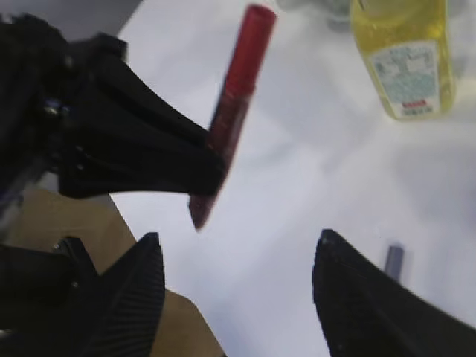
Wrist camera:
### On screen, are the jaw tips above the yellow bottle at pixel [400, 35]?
No.

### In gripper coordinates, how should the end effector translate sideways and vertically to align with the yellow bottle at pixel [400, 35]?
To center the yellow bottle at pixel [400, 35] on the tool axis, the gripper moves 11.2 cm to the right and 5.0 cm up.

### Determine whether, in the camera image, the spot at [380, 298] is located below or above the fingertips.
The spot at [380, 298] appears below the fingertips in the camera image.

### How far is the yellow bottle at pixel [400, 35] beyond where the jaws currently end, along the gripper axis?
Along where the gripper points, the separation between its tips and the yellow bottle at pixel [400, 35] is 15.6 cm.

